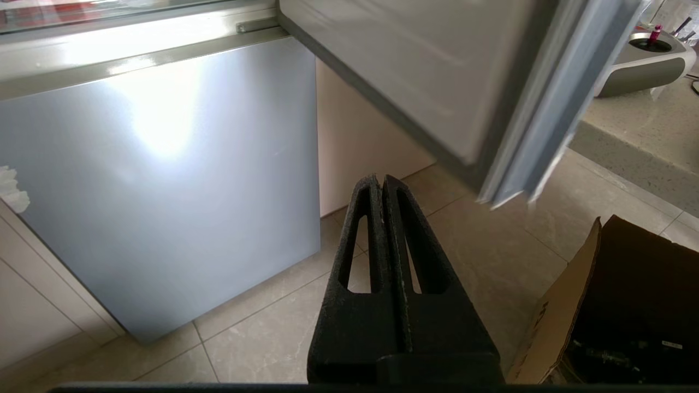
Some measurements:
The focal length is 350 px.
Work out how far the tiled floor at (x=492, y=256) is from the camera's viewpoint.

126.5 centimeters

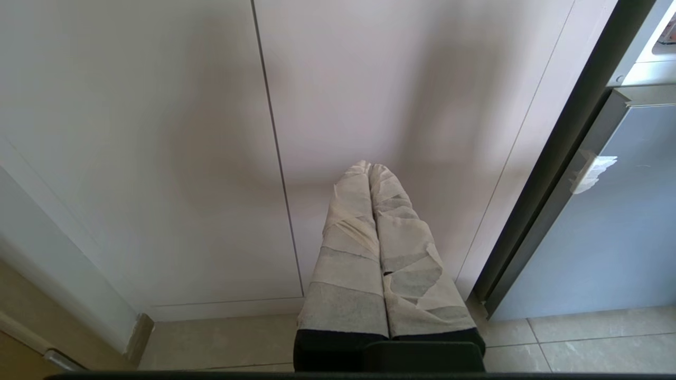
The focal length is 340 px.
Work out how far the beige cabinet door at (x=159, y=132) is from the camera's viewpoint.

59.5 centimeters

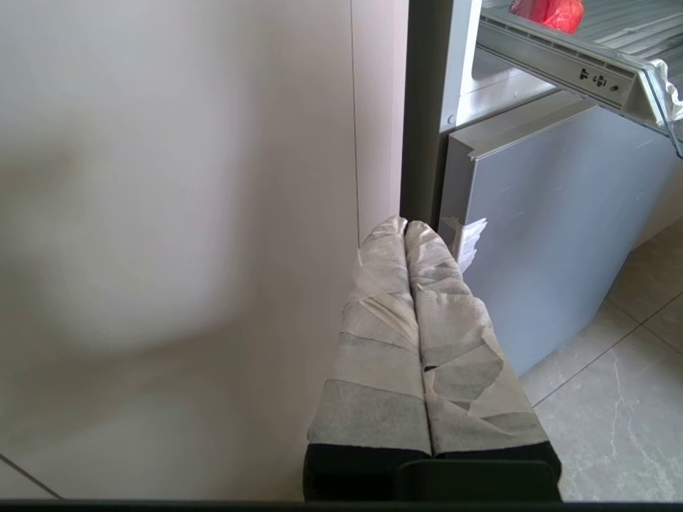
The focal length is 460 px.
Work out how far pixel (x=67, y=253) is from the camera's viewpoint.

41.4 centimeters

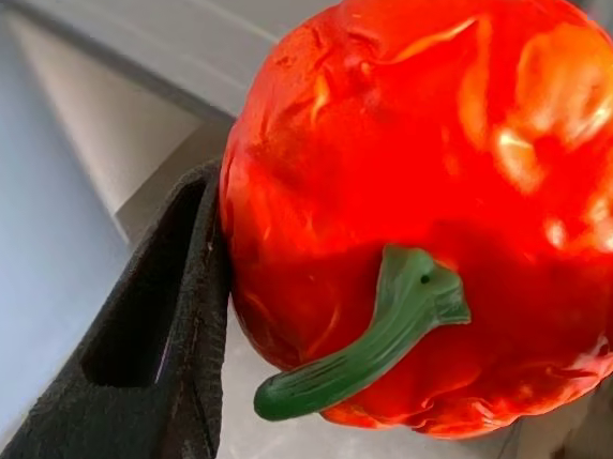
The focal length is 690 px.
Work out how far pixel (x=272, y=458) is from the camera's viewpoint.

113.5 centimeters

